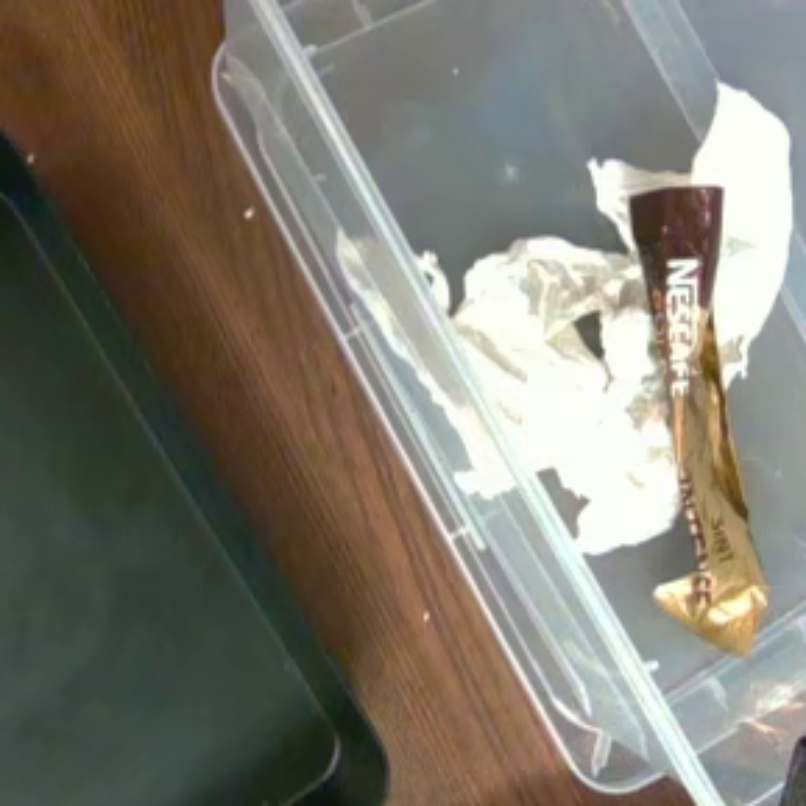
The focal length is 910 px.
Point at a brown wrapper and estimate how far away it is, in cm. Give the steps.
Pixel: (718, 598)
Endpoints: (685, 187), (716, 644)
Size in pixels = sqrt((716 - 685)^2 + (644 - 187)^2) = 458 px
Physical size ≈ 17.0 cm
Distance from the camera = focal length * physical size / size in pixels = 910 * 17.0 / 458 = 33.8 cm
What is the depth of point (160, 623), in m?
0.324
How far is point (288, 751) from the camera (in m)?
0.330
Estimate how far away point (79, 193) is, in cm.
33.0
